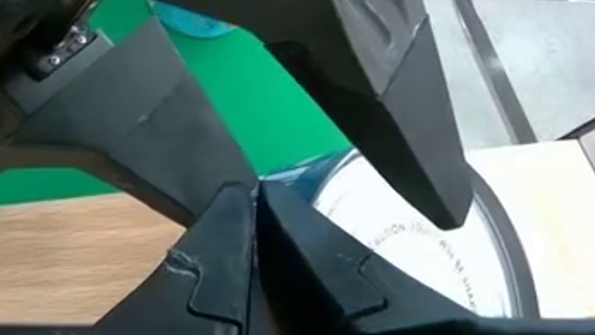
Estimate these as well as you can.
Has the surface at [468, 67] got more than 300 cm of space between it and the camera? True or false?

false

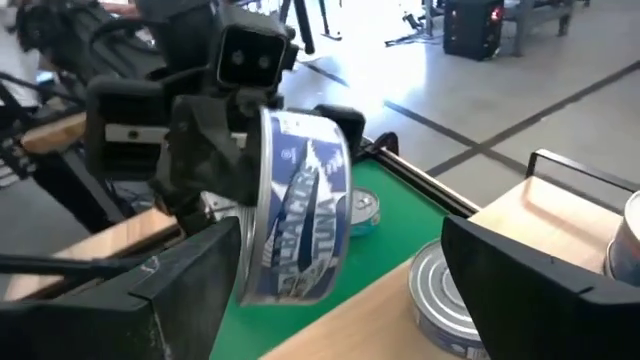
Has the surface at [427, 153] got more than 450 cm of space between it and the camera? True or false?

false

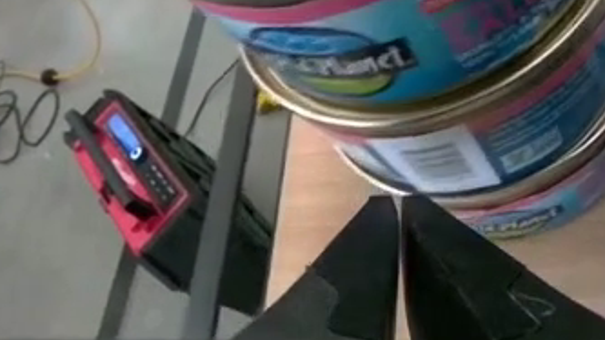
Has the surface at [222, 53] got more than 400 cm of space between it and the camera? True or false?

false

